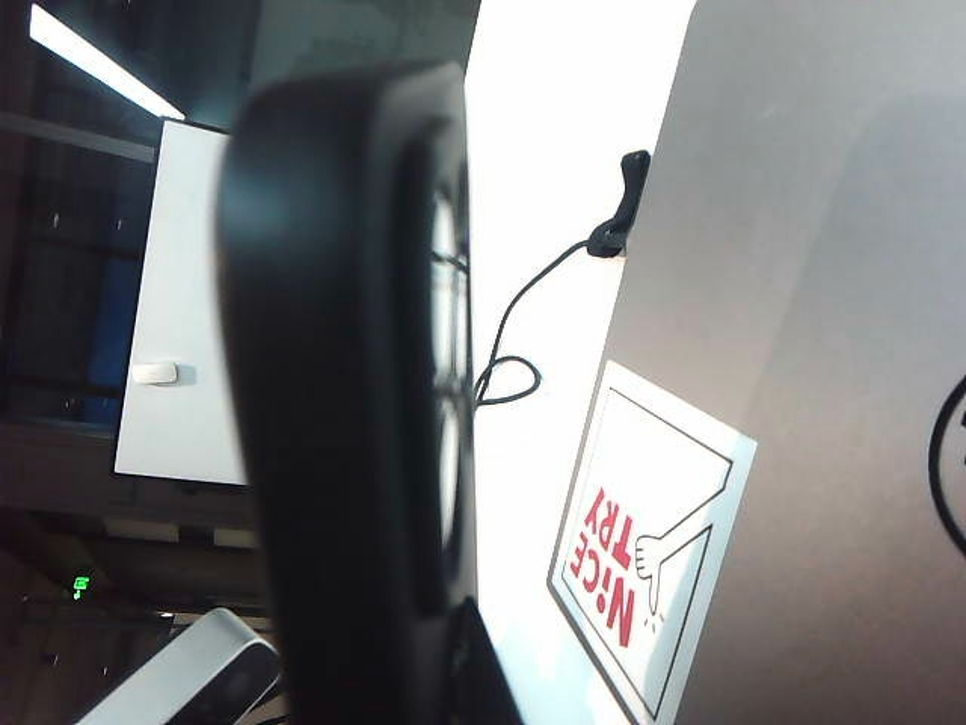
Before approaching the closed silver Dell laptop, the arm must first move three inches right and one inch up.
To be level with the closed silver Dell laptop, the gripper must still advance four inches.
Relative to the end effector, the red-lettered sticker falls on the right.
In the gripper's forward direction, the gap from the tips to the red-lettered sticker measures three inches.
